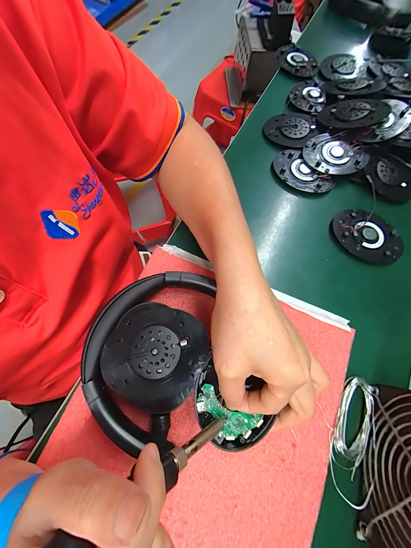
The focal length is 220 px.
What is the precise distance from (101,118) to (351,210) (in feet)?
0.96

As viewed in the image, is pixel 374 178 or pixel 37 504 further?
pixel 374 178

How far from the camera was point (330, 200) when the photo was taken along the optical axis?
11.66 inches

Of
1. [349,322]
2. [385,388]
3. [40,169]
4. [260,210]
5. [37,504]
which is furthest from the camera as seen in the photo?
[260,210]

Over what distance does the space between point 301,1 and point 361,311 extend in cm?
155.6

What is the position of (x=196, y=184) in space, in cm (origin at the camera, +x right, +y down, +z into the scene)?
(-0.9, -8.8, 21.5)

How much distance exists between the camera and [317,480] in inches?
7.45

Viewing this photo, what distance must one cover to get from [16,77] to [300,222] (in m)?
0.28

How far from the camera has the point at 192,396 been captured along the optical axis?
8.15 inches

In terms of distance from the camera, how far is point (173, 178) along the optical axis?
236 millimetres

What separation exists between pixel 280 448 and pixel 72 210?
0.907 feet

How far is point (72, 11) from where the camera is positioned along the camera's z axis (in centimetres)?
14.7

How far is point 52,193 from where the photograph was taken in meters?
0.17

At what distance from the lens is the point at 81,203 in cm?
19.1

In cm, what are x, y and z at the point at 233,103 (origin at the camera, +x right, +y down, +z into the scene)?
(9.2, -56.1, 72.6)

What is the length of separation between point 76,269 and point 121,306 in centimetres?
6.5

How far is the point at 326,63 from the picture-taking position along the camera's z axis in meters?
0.38

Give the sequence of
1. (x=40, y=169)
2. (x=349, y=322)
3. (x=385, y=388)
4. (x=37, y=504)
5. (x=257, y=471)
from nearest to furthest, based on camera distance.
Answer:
(x=37, y=504) < (x=40, y=169) < (x=257, y=471) < (x=385, y=388) < (x=349, y=322)

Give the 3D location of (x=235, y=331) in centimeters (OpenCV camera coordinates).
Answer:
(2.0, 3.9, 14.9)

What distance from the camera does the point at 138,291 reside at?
210mm

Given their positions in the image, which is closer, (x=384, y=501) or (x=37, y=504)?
(x=37, y=504)

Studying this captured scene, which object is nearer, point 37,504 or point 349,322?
point 37,504

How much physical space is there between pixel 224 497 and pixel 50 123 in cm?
31.9
